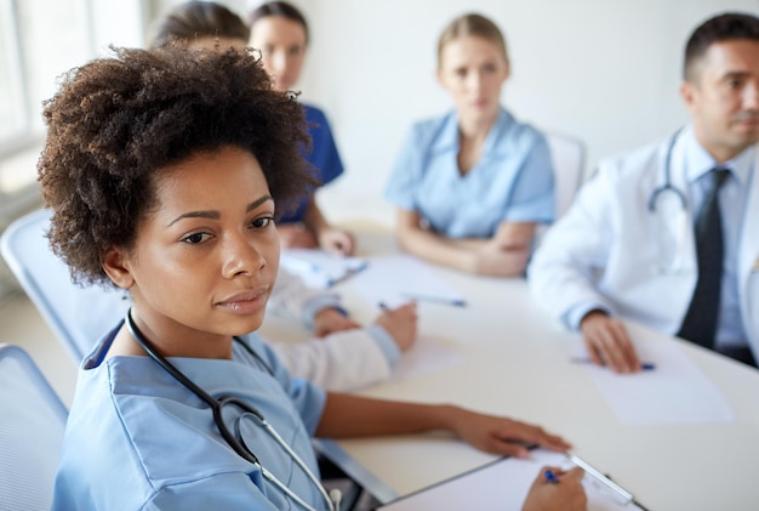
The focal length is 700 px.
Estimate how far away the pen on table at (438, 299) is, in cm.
157.4
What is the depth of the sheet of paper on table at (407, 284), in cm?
166.2
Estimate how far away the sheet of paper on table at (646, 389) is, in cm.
121.3
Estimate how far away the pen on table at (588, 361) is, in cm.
130.5
